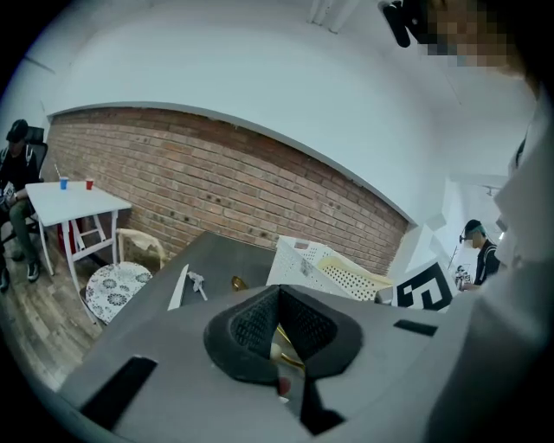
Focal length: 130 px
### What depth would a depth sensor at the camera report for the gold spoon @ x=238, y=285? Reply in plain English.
The distance between the lens and the gold spoon @ x=238, y=285 is 428 millimetres.

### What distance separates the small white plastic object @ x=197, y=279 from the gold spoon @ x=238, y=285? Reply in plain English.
The real-world distance between the small white plastic object @ x=197, y=279 and the gold spoon @ x=238, y=285 is approximately 144 millimetres.

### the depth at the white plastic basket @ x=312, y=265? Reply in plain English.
From the lens, the white plastic basket @ x=312, y=265 is about 298 millimetres away.

